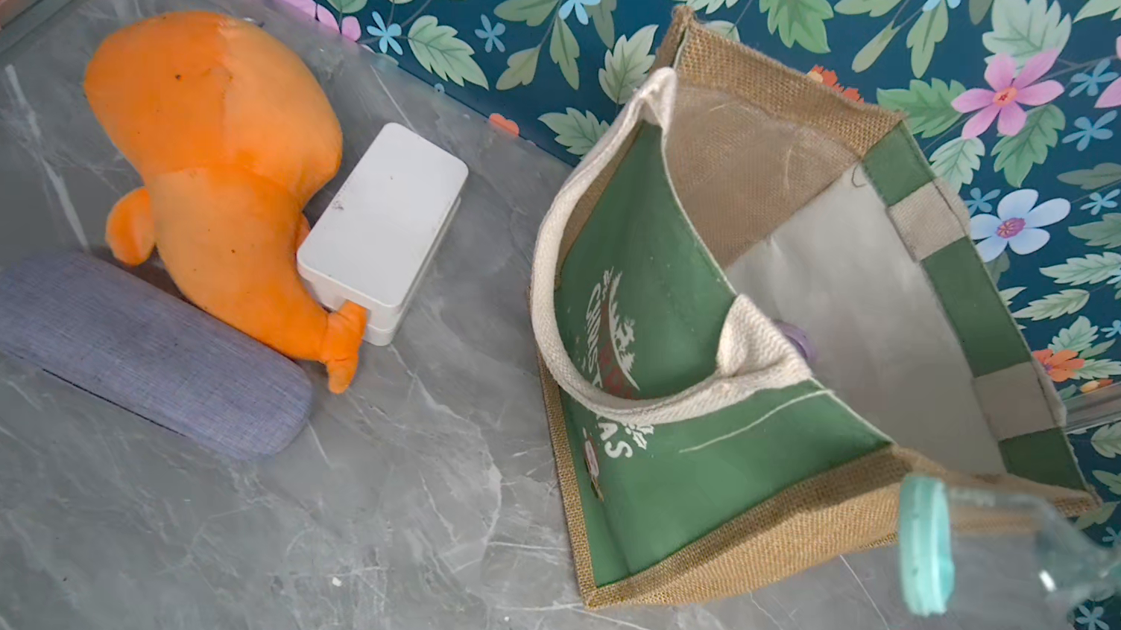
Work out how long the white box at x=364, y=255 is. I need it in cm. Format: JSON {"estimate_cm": 14}
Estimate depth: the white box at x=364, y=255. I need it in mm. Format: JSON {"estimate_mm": 326}
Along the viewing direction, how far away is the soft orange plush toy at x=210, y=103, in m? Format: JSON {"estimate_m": 0.28}
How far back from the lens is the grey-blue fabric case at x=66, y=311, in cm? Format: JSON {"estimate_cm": 26}
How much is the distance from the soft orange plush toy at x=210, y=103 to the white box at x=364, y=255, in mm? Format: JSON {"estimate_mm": 105}
